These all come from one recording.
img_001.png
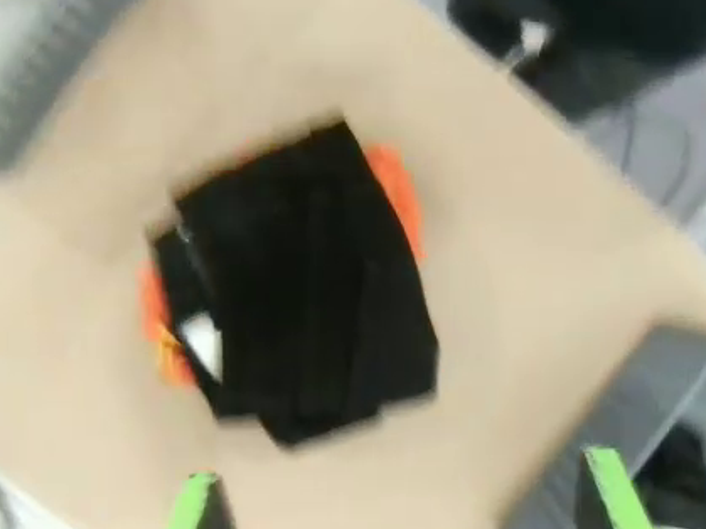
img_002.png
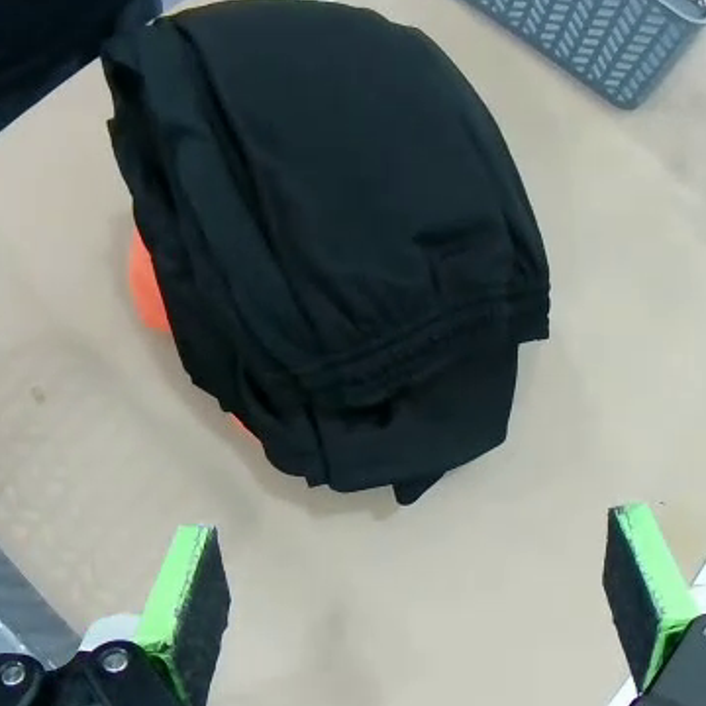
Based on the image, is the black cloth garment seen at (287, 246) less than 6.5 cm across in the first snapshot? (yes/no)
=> no
